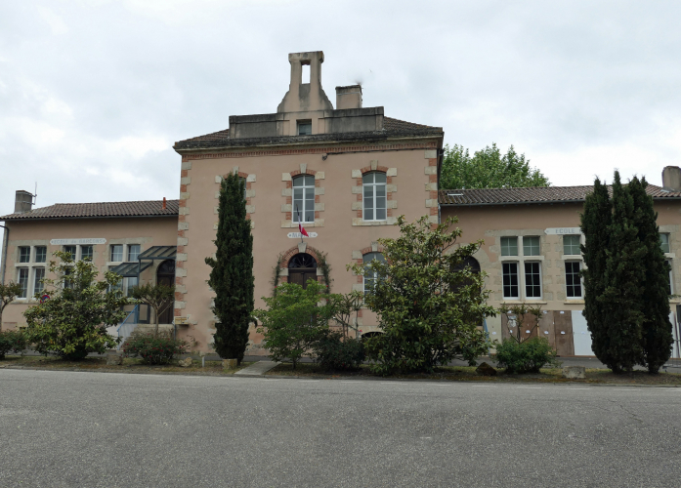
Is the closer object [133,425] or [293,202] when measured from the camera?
[133,425]

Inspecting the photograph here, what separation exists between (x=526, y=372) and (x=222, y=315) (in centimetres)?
829

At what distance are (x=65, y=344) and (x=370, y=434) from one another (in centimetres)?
1202

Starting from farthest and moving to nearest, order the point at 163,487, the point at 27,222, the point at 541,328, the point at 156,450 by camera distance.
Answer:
1. the point at 27,222
2. the point at 541,328
3. the point at 156,450
4. the point at 163,487

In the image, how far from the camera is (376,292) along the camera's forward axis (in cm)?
1339

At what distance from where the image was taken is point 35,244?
22.4 meters

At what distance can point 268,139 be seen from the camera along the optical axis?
19511 millimetres

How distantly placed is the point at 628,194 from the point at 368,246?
830cm

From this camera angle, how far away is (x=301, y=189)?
1944cm

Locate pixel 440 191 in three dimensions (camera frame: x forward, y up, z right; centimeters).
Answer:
(2130, 207, 396)

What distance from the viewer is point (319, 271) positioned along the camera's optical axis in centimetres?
1859

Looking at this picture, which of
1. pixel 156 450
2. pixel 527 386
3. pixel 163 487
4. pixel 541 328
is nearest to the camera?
pixel 163 487

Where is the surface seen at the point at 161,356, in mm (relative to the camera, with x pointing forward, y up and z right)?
(14951, -3137, -4969)

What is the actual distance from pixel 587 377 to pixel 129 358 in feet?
42.7

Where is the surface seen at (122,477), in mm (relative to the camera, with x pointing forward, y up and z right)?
(4857, -2116, -1970)

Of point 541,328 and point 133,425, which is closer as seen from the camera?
point 133,425

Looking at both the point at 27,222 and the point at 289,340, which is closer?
the point at 289,340

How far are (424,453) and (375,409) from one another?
1732 mm

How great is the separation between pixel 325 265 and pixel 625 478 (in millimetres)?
14064

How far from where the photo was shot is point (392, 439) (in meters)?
5.92

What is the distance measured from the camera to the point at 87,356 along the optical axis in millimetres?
16613

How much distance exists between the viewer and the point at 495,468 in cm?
509

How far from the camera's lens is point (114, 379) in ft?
35.8
